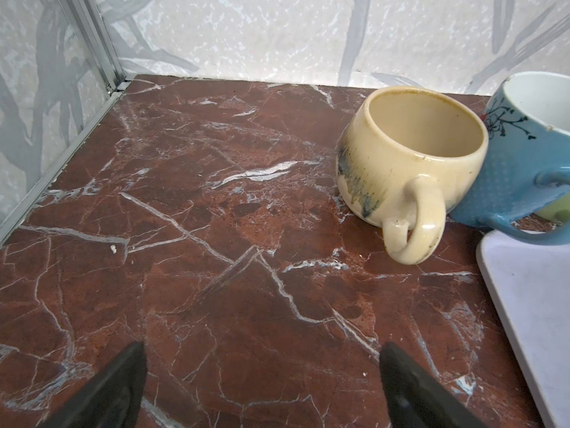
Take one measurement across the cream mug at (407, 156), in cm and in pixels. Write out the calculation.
Real size ≈ 11.2 cm
Edges: (370, 223), (443, 95)
Size in pixels = sqrt((443 - 370)^2 + (223 - 95)^2) = 147 px
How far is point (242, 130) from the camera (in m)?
0.316
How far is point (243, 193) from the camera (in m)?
0.256
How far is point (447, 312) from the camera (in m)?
0.189
